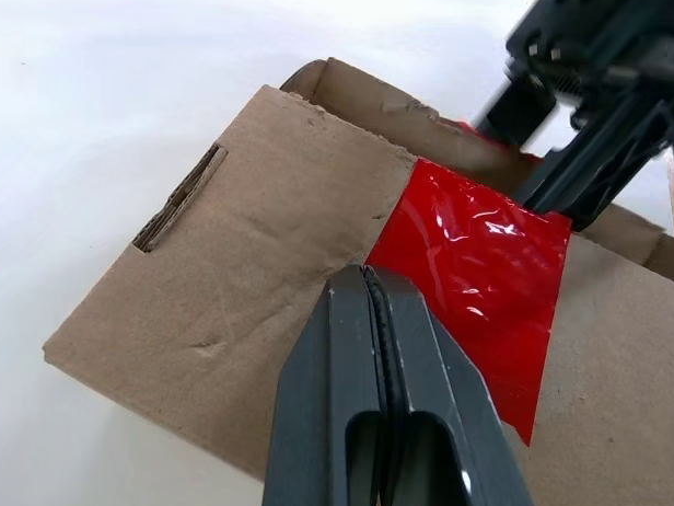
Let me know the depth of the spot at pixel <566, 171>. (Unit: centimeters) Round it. It's roughly 12 cm from the lens.
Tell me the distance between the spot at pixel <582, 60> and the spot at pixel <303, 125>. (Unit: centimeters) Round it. Just about 8 cm.
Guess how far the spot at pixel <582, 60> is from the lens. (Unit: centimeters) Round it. The depth is 12 cm.
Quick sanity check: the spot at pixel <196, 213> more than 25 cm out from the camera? No.
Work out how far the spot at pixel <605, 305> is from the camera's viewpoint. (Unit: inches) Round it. About 5 in.
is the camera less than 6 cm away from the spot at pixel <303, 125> No.
